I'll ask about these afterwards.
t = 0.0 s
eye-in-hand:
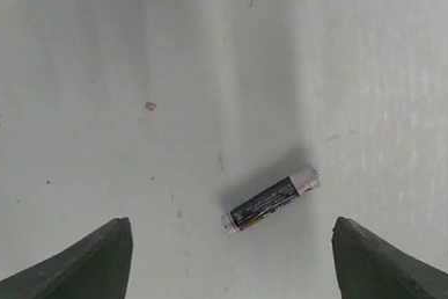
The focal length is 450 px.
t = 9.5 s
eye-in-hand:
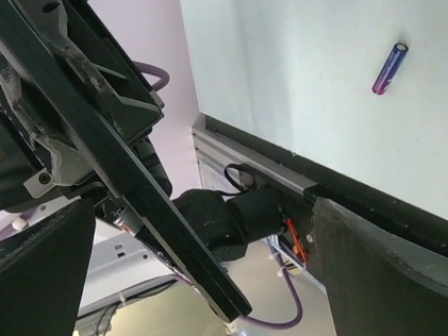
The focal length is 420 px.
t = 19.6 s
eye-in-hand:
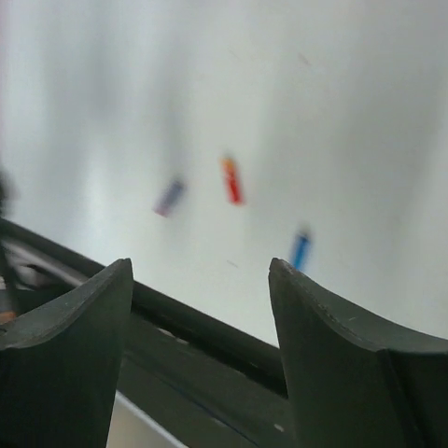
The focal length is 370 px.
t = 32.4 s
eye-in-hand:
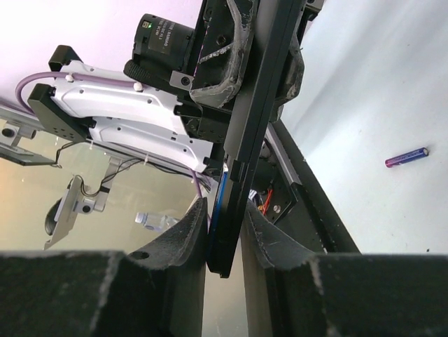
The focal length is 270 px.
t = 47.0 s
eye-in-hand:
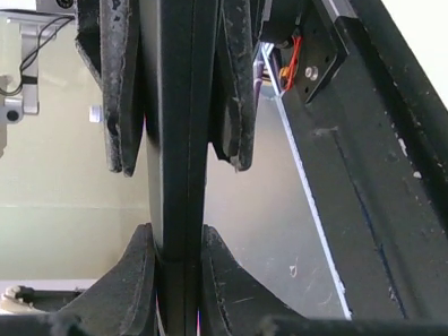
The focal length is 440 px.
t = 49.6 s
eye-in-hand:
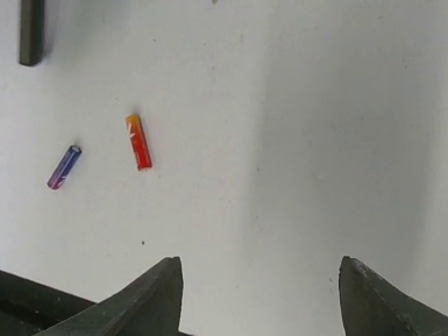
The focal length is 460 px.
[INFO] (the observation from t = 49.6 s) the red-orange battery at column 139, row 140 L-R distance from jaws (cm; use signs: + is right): -9.5
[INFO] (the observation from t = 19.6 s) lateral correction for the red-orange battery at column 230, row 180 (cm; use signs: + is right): 2.7
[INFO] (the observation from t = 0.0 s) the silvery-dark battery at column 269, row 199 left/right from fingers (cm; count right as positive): 1.6
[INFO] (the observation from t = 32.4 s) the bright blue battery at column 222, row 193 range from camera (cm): 12.0
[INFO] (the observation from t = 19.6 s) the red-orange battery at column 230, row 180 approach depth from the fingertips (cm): 16.9
